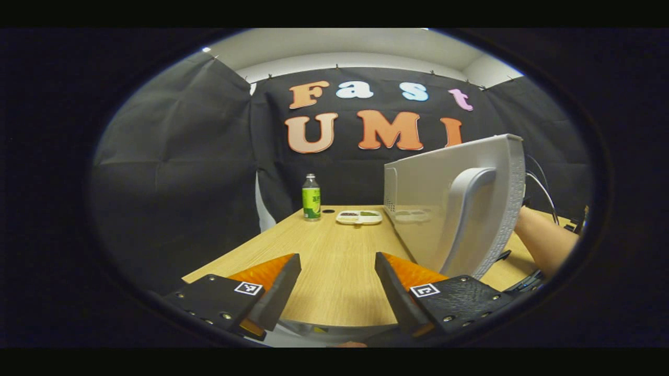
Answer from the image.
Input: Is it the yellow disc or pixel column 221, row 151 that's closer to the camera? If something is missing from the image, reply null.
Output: null
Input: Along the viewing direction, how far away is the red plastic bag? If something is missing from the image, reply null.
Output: null
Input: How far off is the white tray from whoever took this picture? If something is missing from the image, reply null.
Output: 0.587 metres
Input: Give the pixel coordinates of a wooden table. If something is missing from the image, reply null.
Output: column 334, row 271
